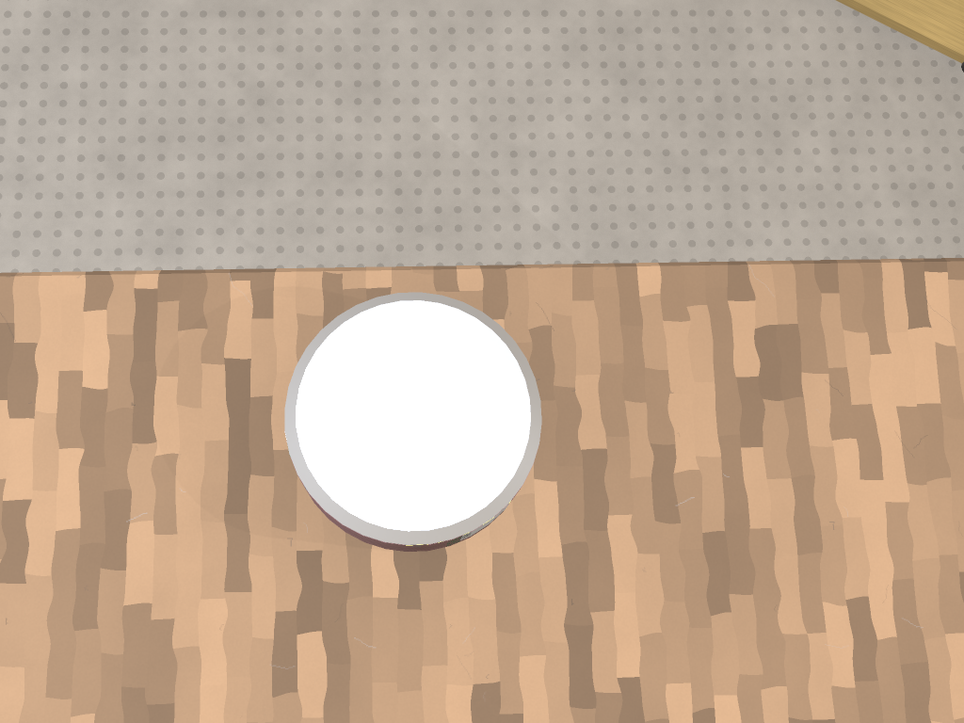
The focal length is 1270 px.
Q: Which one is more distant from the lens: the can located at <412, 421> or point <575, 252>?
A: point <575, 252>
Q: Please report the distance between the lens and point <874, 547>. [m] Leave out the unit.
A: 0.450
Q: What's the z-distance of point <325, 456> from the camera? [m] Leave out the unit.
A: 0.410
